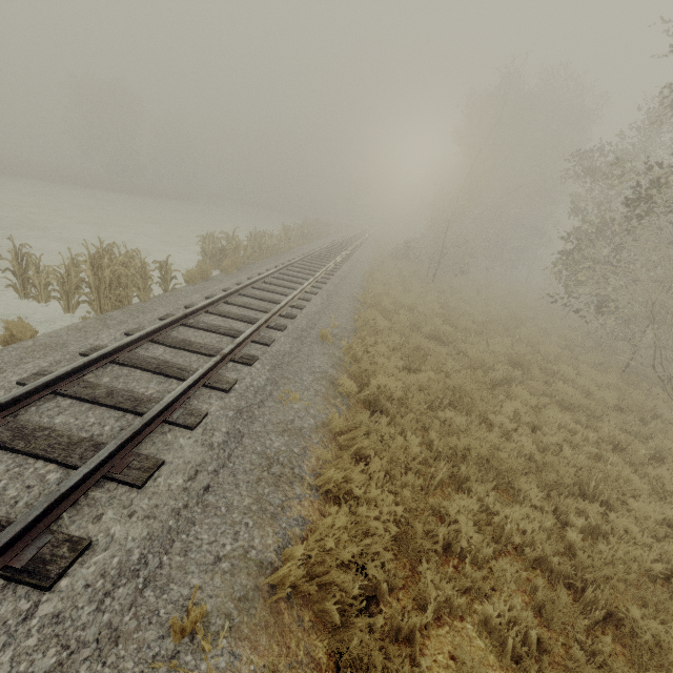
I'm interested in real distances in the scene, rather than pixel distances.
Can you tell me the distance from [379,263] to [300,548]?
23068 millimetres

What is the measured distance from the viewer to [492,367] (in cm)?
982

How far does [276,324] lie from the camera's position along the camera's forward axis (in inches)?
324

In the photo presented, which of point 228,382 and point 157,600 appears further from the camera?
point 228,382

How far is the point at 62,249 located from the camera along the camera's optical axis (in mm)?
13969

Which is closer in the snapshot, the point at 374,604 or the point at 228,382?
the point at 374,604

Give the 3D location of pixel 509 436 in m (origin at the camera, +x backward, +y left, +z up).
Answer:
(-7.04, -3.62, -2.10)

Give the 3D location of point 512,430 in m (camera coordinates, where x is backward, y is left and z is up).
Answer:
(-7.30, -3.82, -2.04)

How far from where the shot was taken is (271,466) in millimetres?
4238

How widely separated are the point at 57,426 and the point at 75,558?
1898 millimetres

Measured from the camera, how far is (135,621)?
8.34ft

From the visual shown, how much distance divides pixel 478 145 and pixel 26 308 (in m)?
32.7

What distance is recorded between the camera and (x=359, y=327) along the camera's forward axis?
10266 mm

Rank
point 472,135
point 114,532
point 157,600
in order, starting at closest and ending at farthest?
1. point 157,600
2. point 114,532
3. point 472,135

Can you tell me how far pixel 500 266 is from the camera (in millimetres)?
32094

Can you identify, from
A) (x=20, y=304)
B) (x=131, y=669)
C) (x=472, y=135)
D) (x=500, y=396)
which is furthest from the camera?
(x=472, y=135)

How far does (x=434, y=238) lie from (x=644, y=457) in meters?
15.9

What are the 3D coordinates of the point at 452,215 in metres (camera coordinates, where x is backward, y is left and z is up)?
(-19.19, -6.63, 6.93)

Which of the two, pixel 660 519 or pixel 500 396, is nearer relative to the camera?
pixel 660 519

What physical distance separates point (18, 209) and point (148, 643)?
86.6 feet

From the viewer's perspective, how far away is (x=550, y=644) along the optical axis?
3.27 metres

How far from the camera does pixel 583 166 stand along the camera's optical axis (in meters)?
14.6
